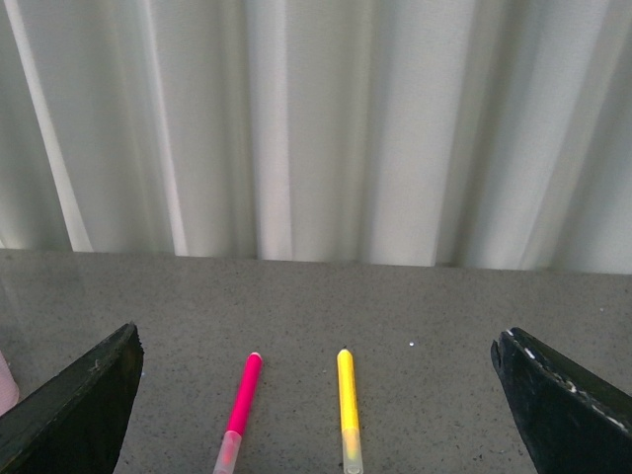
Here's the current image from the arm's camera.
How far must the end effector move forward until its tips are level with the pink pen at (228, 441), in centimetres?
15.0 cm.
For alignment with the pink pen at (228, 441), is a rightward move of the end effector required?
No.
